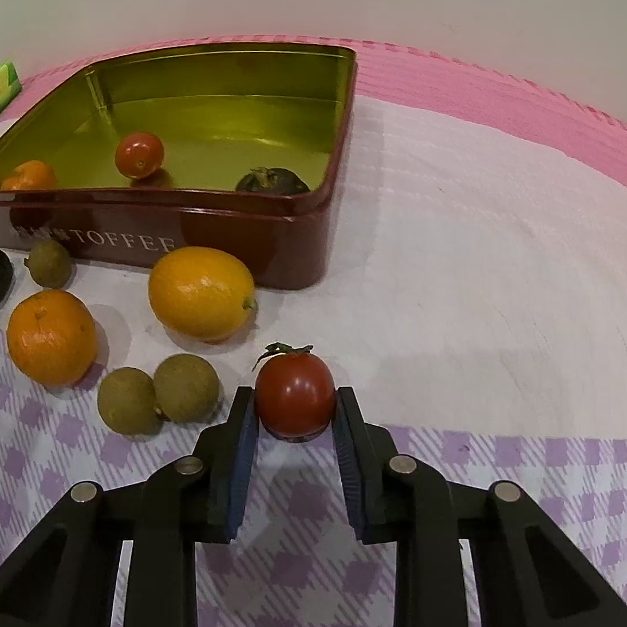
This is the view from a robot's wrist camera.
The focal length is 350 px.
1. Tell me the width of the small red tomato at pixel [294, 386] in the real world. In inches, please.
1.0 in
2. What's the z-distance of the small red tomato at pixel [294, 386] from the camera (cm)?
10.7 cm
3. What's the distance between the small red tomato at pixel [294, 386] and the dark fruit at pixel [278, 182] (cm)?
9.6 cm
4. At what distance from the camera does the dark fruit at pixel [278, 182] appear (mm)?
156 mm
